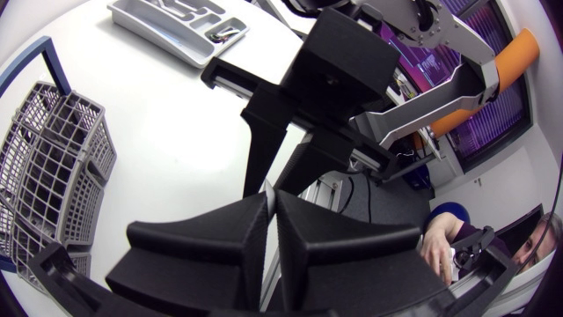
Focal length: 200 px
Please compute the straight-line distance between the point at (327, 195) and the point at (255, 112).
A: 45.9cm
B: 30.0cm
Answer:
B: 30.0cm
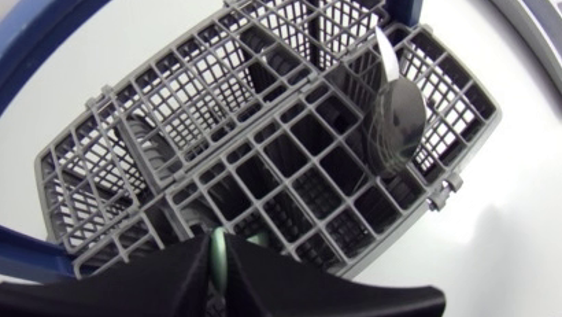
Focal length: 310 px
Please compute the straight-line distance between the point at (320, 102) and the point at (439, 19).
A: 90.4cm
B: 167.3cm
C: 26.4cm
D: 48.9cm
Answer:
C: 26.4cm
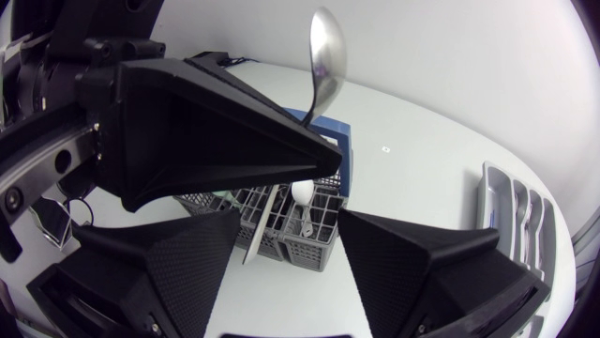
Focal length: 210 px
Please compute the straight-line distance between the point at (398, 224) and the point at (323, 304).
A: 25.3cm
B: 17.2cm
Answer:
A: 25.3cm
